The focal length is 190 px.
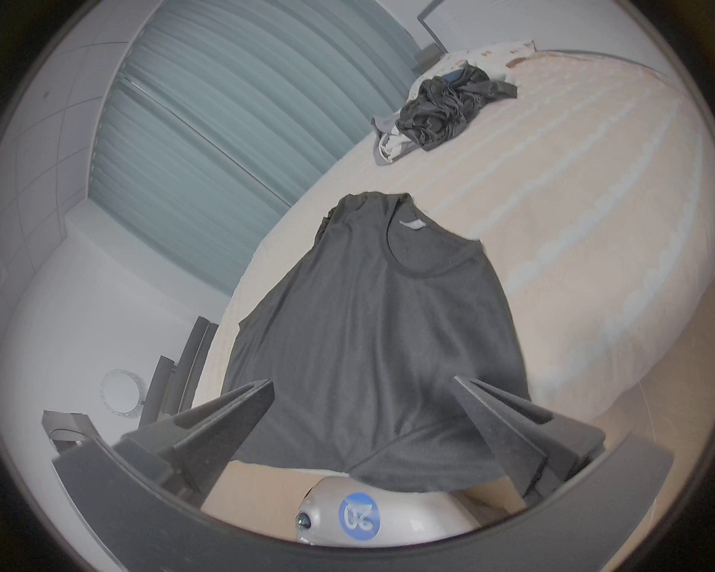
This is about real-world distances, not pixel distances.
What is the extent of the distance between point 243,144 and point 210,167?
0.386 meters

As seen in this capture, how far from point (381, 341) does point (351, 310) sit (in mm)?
72

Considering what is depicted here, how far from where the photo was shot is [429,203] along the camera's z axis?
0.852 feet

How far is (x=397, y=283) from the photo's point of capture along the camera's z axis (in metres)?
0.215

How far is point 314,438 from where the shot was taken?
179mm

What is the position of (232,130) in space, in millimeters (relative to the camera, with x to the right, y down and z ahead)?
(-1005, -1257, 1113)

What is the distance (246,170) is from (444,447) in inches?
77.67

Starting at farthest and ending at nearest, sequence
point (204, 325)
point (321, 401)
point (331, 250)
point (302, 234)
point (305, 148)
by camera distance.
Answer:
point (204, 325)
point (305, 148)
point (302, 234)
point (331, 250)
point (321, 401)

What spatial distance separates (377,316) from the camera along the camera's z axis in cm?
20.6

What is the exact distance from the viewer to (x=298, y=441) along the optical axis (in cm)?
19.1

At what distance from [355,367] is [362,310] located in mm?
69

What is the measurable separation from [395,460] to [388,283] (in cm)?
17.7

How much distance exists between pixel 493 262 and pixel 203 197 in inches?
87.79

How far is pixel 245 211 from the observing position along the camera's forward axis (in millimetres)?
1628

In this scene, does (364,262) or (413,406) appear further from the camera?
(364,262)

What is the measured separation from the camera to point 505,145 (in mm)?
204

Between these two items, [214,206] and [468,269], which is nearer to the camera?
[468,269]

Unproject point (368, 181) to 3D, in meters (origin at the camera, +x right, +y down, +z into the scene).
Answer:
(0.029, -0.281, 0.482)

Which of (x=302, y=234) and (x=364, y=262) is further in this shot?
(x=302, y=234)

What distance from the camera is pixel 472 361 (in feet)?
0.399

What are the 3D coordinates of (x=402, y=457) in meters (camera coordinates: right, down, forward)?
(0.035, 0.131, 0.116)

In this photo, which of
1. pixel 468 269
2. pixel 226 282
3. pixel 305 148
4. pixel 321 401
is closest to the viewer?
pixel 468 269

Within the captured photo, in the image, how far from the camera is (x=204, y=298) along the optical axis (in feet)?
6.818
